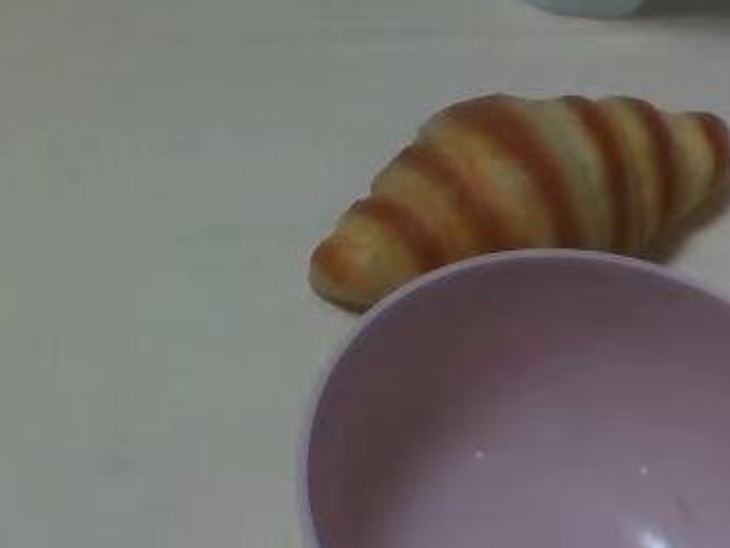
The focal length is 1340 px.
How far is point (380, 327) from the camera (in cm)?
35.1
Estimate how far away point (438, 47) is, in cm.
51.2
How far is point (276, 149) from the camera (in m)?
0.481
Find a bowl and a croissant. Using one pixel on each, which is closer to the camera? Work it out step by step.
Bowl: at (604, 533), depth ≈ 37.1 cm
Croissant: at (526, 191), depth ≈ 41.1 cm
Comparison: 37.1 < 41.1
Answer: bowl
